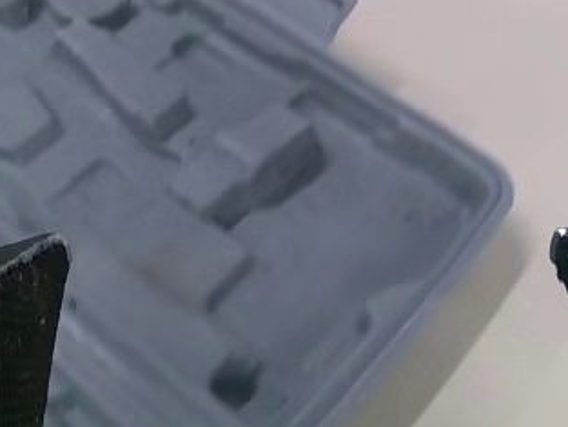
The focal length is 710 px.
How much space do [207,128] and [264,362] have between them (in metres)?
0.082

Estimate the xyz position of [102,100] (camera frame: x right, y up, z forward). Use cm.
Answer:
(-6.2, 3.8, 23.9)

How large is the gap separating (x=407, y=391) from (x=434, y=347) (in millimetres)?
16

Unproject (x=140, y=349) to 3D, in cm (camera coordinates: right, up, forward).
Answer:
(-3.7, -3.5, 18.2)

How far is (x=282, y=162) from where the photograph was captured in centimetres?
22.5

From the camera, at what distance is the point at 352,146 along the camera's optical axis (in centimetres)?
23.7

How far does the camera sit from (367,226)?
0.220 meters

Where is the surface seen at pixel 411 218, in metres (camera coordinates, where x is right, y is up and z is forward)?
(0.039, -0.002, 0.221)

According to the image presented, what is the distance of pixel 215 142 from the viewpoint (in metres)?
0.226

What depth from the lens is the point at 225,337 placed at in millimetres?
191

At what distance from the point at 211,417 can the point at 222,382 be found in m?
0.013

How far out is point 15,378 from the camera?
0.080m

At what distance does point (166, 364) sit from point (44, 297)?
93 mm

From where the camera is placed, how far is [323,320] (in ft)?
0.657

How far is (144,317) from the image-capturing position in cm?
19.0

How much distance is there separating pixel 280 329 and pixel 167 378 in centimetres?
3.6

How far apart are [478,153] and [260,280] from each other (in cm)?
7.9

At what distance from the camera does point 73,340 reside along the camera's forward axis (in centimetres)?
18.3
